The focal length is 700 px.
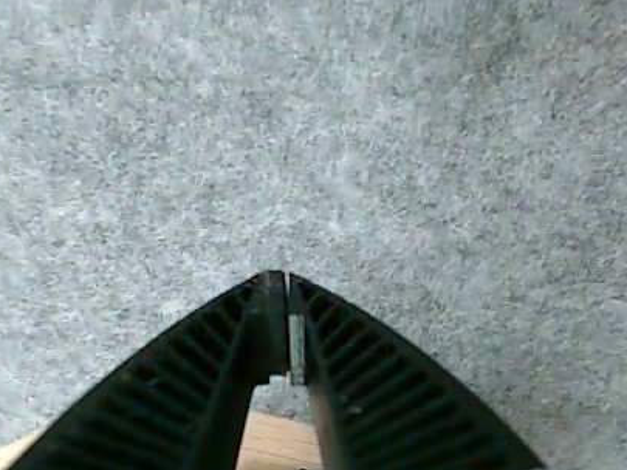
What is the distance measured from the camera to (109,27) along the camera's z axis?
163 mm

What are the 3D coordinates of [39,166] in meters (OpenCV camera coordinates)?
(-0.071, -0.018, 0.182)

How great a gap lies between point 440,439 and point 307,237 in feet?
0.35

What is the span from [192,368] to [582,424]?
0.17 meters

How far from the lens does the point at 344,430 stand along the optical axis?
94mm

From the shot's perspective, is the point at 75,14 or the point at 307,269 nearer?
the point at 75,14

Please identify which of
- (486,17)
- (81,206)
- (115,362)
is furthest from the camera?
(115,362)

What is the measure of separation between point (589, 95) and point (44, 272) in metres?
0.15

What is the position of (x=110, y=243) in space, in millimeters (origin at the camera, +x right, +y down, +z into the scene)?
(-56, 2, 194)

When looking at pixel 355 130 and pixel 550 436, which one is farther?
pixel 550 436

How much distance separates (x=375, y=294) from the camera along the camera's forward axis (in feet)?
0.66

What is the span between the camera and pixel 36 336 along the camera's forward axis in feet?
0.69

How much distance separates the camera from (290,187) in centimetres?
18.5

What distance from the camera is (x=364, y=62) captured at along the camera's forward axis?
0.17m

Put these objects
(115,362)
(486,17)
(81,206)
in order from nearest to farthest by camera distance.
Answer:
1. (486,17)
2. (81,206)
3. (115,362)

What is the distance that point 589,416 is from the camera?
225mm

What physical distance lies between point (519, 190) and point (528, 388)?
6.9 centimetres

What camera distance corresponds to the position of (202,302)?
0.20 meters

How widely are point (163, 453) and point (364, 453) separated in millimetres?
25

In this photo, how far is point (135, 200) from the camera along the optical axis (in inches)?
7.37

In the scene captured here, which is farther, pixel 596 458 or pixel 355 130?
pixel 596 458

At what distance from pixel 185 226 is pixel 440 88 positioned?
0.253ft

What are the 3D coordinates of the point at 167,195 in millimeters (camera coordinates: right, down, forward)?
(-39, -11, 186)
